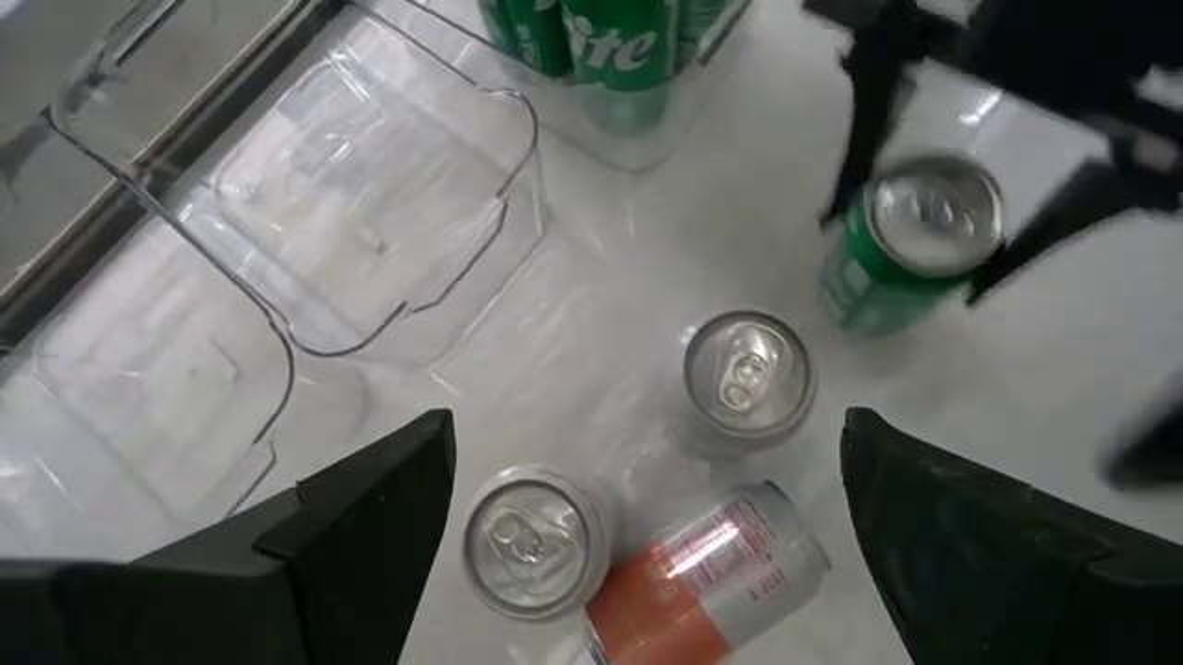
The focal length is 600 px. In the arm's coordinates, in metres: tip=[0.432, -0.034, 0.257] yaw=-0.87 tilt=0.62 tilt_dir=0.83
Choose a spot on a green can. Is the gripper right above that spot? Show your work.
Green can: at (917, 233)
Going straight down, the gripper lands at: (655, 485)
Error right in the image ≈ 0.117 m
Error up in the image ≈ 0.101 m
Image right, in the arm's axes = (cos(yaw), sin(yaw)) = (cos(-0.87), sin(-0.87)) = (0.645, -0.764)
Image up, in the arm's axes = (-sin(yaw), cos(yaw)) = (0.764, 0.645)
Move = error right * image right + error up * image up = 0.117 * (0.645, -0.764) + 0.101 * (0.764, 0.645) = (0.153, -0.024) m
Target = tip + move = (0.432, -0.034) + (0.153, -0.024) = (0.585, -0.058) m
Length of the move = sqrt(0.153^2 + (-0.024)^2) = 0.155 m
Lined up (within 0.02 m)? 0.155 >= 0.02, so no
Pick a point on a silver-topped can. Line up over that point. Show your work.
Silver-topped can: at (540, 527)
Going straight down, the gripper lands at: (655, 485)
Error right in the image ≈ -0.047 m
Error up in the image ≈ -0.020 m
Image right, in the arm's axes = (cos(yaw), sin(yaw)) = (cos(-0.87), sin(-0.87)) = (0.645, -0.764)
Image up, in the arm's axes = (-sin(yaw), cos(yaw)) = (0.764, 0.645)
Move = error right * image right + error up * image up = -0.047 * (0.645, -0.764) + (-0.020) * (0.764, 0.645) = (-0.046, 0.023) m
Target = tip + move = (0.432, -0.034) + (-0.046, 0.023) = (0.386, -0.011) m
Length of the move = sqrt((-0.046)^2 + 0.023^2) = 0.051 m
Lined up already (within 0.02 m)? 0.051 >= 0.02, so no
